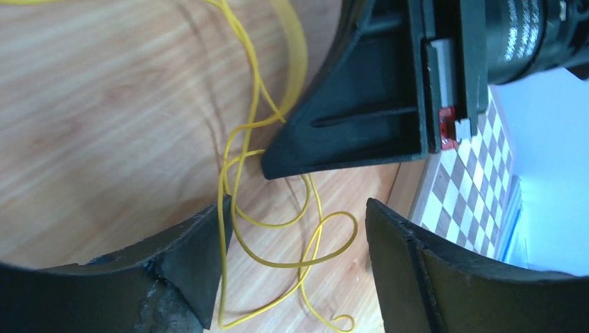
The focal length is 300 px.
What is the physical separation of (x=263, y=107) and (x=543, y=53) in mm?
136

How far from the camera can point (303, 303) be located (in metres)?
0.198

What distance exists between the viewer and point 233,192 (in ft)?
0.511

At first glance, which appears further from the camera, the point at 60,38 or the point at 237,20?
the point at 237,20

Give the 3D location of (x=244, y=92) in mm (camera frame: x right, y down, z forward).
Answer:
(-29, -40, 156)

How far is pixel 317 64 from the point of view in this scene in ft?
0.630

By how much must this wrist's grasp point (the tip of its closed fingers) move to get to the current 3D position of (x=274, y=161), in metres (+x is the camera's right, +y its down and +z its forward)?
(-0.011, -0.021, 0.003)

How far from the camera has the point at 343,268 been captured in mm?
226

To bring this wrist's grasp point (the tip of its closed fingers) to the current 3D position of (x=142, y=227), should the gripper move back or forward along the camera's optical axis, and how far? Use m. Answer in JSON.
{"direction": "back", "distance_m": 0.023}

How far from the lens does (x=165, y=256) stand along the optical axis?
0.077m

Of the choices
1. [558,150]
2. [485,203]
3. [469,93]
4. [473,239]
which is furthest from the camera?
[558,150]

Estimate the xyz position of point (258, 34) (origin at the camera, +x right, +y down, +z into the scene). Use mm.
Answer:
(-22, -72, 160)

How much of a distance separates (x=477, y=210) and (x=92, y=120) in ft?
1.286

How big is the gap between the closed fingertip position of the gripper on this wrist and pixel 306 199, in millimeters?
43

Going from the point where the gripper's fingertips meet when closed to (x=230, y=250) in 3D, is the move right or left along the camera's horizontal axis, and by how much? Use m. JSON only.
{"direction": "left", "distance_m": 0.035}

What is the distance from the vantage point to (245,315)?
166mm

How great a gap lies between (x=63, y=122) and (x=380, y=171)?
0.694 feet

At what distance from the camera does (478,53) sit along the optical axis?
120 millimetres

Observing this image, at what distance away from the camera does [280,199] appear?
7.01 inches

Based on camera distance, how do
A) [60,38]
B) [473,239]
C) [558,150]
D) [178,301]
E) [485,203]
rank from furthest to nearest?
[558,150] > [485,203] > [473,239] > [60,38] > [178,301]

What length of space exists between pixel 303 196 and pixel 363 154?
0.057m

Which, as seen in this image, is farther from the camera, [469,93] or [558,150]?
[558,150]

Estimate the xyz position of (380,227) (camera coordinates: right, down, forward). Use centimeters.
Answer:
(3.1, 2.3, 11.7)

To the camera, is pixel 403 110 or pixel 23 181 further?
pixel 403 110

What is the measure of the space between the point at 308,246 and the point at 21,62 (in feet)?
0.534

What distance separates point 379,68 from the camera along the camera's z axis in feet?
0.446

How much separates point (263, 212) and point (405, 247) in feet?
0.313
